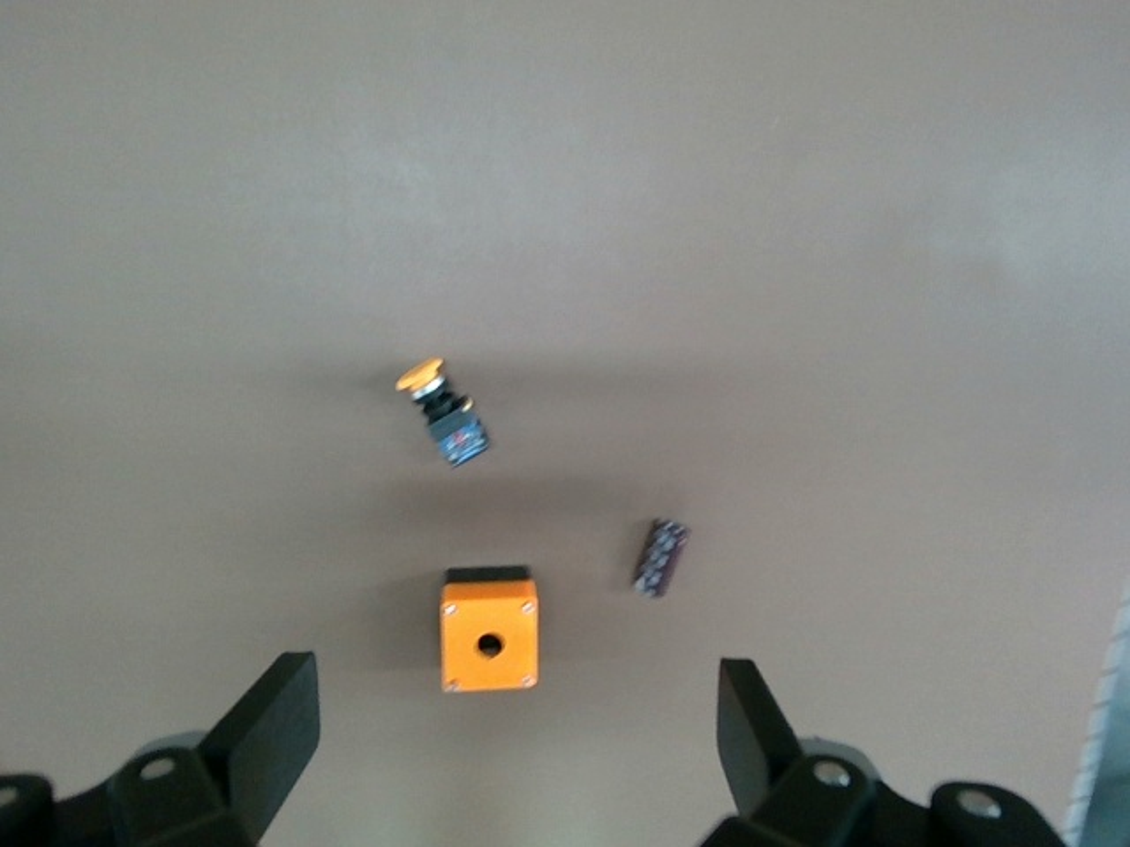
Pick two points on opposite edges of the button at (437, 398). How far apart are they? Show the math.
Physical span ≈ 8.1 cm
Edge pixels: (416, 368), (476, 455)
Span in the image = √((476 − 416)² + (455 − 368)²) = 106 px
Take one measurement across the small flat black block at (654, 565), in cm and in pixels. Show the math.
Physical span ≈ 6.6 cm
Edge pixels: (644, 593), (673, 521)
Span in the image = √((673 − 644)² + (593 − 521)²) = 78 px
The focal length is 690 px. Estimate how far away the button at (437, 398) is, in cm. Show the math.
Distance from the camera = focal length × physical span ÷ span in the image = 690 × 8.1 ÷ 106 = 52.7 cm
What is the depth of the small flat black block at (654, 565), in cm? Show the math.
Distance from the camera = focal length × physical span ÷ span in the image = 690 × 6.6 ÷ 78 = 58.4 cm
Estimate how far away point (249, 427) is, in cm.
53.2
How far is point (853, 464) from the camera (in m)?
0.609
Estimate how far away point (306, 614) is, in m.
0.572
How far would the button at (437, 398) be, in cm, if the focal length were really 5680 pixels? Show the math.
Distance from the camera = focal length × physical span ÷ span in the image = 5680 × 8.1 ÷ 106 = 434.0 cm
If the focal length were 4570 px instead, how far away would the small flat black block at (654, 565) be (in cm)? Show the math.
Distance from the camera = focal length × physical span ÷ span in the image = 4570 × 6.6 ÷ 78 = 386.7 cm
